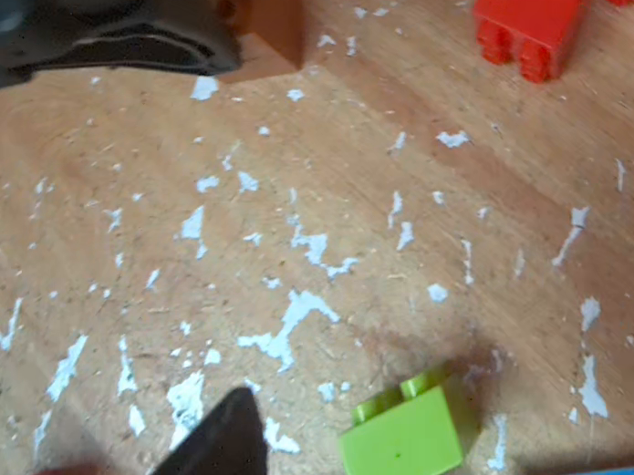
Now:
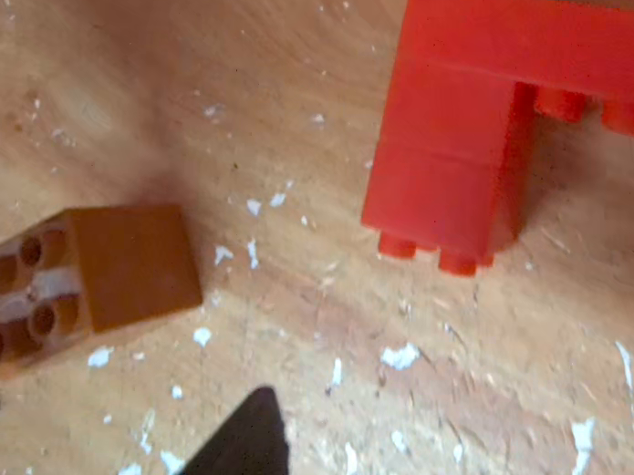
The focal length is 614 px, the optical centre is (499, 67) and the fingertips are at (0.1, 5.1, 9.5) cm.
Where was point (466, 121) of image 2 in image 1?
out of view
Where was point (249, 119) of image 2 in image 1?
out of view
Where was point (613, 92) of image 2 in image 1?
out of view
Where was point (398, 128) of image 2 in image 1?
out of view
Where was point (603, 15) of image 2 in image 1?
out of view
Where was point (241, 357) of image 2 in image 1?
[323, 115]
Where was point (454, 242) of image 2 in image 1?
[538, 36]
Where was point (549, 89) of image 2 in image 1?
out of view
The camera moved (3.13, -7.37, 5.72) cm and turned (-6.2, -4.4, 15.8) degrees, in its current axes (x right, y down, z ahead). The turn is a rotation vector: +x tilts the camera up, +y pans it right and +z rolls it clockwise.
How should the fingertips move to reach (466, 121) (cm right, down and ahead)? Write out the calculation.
Match in image 1: out of view, so can't triangulate
Estimated depth ≈ 14.3 cm
Right of the camera = (x - centre x) × depth / focal length = (466 - 499) × 14.3 / 614 = -0.8 cm
Down from the camera = (y - centre y) × depth / focal length = (121 - 67) × 14.3 / 614 = 1.3 cm
From the fingertips = (right, down, depth) - fingertips = (-0.8, 1.3, 14.3) - (0.1, 5.1, 9.5) = (-0.9, -3.8, 4.8) cm
Would the fingertips close on that exact spot? no
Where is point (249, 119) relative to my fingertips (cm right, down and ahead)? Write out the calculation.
Match in image 1: out of view, so can't triangulate
Estimated depth ≈ 19.4 cm
Right of the camera = (x - centre x) × depth / focal length = (249 - 499) × 19.4 / 614 = -7.9 cm
Down from the camera = (y - centre y) × depth / focal length = (119 - 67) × 19.4 / 614 = 1.6 cm
From the fingertips = (right, down, depth) - fingertips = (-7.9, 1.6, 19.4) - (0.1, 5.1, 9.5) = (-8.0, -3.5, 9.9) cm
Would the fingertips close on that exact spot? no
